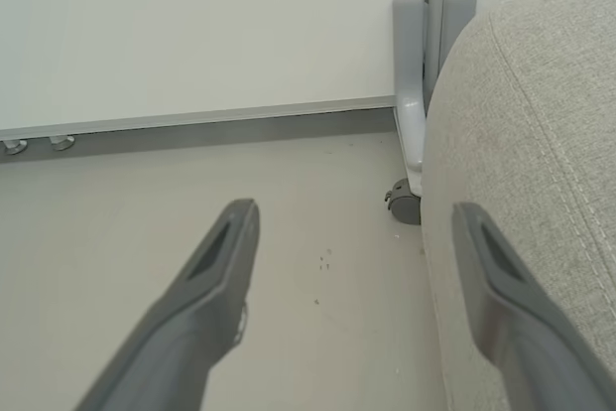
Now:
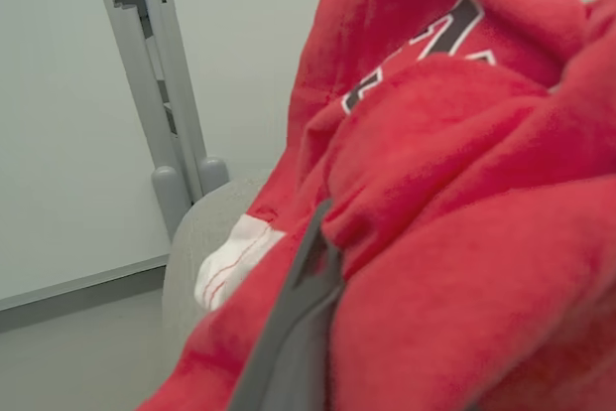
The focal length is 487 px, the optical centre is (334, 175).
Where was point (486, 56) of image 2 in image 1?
out of view
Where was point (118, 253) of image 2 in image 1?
[338, 85]
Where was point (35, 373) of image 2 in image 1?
[245, 187]
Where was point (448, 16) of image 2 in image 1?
out of view
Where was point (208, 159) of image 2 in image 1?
out of view
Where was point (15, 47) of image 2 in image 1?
out of view
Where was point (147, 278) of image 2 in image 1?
[354, 121]
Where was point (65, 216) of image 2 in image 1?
[296, 32]
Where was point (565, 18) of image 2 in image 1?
out of view
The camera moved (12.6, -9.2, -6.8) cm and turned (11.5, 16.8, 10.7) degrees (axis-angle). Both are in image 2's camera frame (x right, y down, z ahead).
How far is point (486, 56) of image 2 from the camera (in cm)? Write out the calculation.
In image 1: out of view, so can't triangulate
Depth ~ 10.1 cm
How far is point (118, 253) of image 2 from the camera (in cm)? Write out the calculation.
In image 1: (338, 85)
Lens distortion: small
Corrected for the turn = (338, 85) rotated by (-11.5, -16.8, -10.7) degrees = (185, 197)
Parallax in x = 185 - 118 = 67 px
Pixels from centre = 185 - 334 = -149 px
Depth = (focal length * move right - pixels from centre * move ahead) / parallax = (487 * 12.6 - (-149) * (-6.8)) / 67 = (6136.2 - 1013.2) / 67 = 5123 / 67 = 76.5 cm
